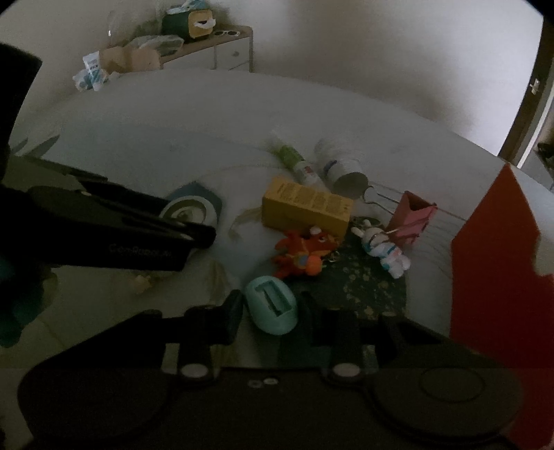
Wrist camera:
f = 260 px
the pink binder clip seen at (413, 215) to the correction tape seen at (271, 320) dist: 14.0cm
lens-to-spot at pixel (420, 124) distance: 40.1cm
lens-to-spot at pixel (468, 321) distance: 14.2cm
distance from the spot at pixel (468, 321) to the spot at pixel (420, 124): 40.4cm
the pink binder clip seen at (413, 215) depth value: 18.5cm
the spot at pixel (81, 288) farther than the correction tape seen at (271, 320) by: 4.5cm
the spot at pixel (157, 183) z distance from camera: 26.4cm
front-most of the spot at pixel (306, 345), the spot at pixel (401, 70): The spot at pixel (306, 345)
